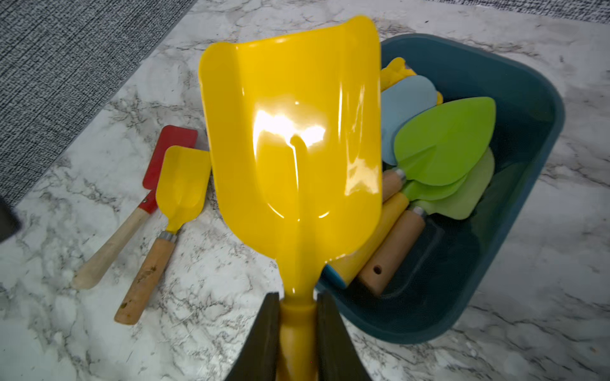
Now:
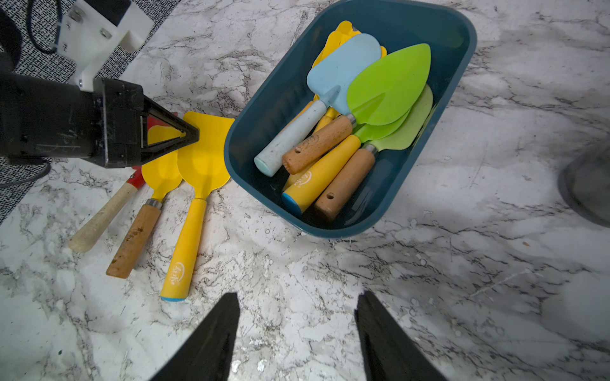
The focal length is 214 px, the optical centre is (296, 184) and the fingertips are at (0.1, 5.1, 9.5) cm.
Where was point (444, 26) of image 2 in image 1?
[519, 85]
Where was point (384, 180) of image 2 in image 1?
[432, 250]
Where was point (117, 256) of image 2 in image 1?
[127, 299]
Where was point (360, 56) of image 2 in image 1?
[412, 100]
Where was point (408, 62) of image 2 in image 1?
[469, 116]
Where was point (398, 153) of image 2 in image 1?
[452, 221]
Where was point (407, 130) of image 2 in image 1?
[465, 196]
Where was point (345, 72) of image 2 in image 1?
[393, 115]
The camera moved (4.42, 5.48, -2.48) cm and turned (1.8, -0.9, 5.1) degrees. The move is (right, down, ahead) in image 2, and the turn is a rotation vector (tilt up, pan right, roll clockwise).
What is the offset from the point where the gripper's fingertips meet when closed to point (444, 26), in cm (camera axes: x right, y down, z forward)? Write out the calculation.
Same point in image 1: (519, 85)
Lens distortion: small
Corrected for the turn = (519, 85) rotated by (-1.8, 0.9, -5.1) degrees = (513, 72)
Parallax in x = 513 - 444 = 69 px
Pixels from centre = 513 - 296 = 217 px
Depth = (focal length * move right - pixels from centre * move ahead) / parallax = (214 * 4.42 - 217 * (-2.48)) / 69 = (945.88 - (-538.16)) / 69 = 1484.04 / 69 = 21.5 cm
Right of the camera ≈ 15.0 cm
Down from the camera ≈ -14.9 cm
Offset = (right, down, depth) - fingertips = (15.0, -14.9, 21.5) - (0.1, 5.1, 9.5) = (14.9, -20.0, 12.0) cm
Is that point where the fingertips would close? no
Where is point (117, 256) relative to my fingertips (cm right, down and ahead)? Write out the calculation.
Same point in image 1: (127, 299)
Lens distortion: small
Corrected for the turn = (127, 299) rotated by (-1.8, 0.9, -5.1) degrees = (141, 321)
Parallax in y = 321 - 256 = 65 px
Pixels from centre = 321 - 184 = 137 px
Depth = (focal length * move down - pixels from centre * move ahead) / parallax = (214 * 5.48 - 137 * (-2.48)) / 65 = (1172.72 - (-339.76)) / 65 = 1512.48 / 65 = 23.3 cm
Right of the camera ≈ -19.6 cm
Down from the camera ≈ 7.2 cm
Offset = (right, down, depth) - fingertips = (-19.6, 7.2, 23.3) - (0.1, 5.1, 9.5) = (-19.7, 2.1, 13.8) cm
Is that point where the fingertips would close? no
